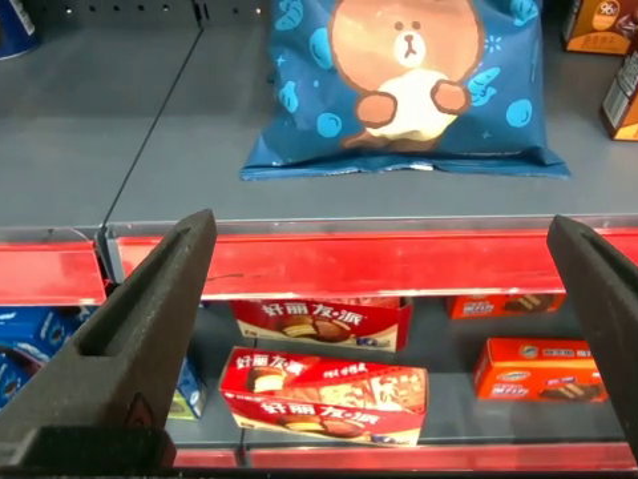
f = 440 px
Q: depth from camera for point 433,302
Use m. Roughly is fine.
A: About 0.65 m.
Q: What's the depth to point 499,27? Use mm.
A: It's roughly 210 mm from the lens.
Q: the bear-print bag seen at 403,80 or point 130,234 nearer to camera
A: Going with the bear-print bag seen at 403,80.
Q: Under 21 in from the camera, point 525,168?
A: Yes.
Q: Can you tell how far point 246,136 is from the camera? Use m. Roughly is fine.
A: 0.30 m.
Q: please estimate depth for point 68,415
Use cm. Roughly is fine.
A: 7 cm.
